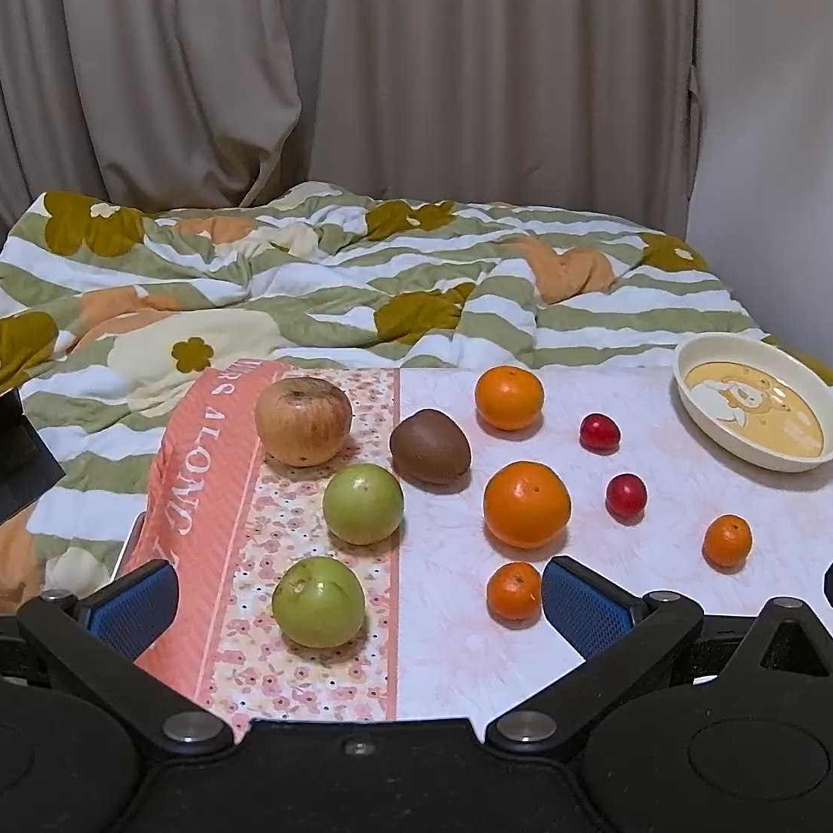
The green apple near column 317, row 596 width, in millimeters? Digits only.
52
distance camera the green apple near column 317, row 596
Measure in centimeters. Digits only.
30.2
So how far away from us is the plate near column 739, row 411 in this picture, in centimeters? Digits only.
46.1
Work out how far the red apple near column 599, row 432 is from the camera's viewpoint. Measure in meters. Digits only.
0.430
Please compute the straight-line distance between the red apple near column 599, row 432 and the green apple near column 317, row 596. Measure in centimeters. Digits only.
26.7
